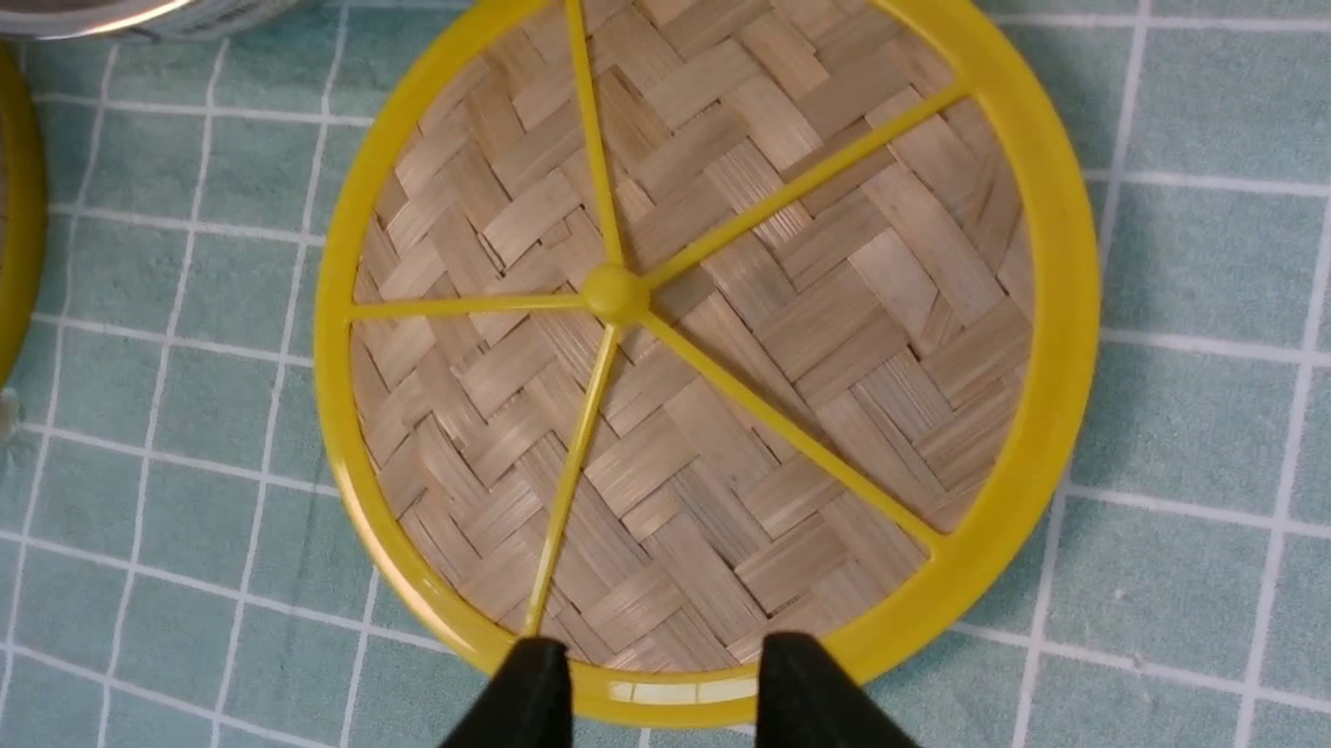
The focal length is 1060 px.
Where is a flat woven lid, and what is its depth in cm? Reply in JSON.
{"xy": [666, 357], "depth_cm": 27.5}
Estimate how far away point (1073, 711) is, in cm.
26.3
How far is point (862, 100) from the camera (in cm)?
26.9
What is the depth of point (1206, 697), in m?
0.253
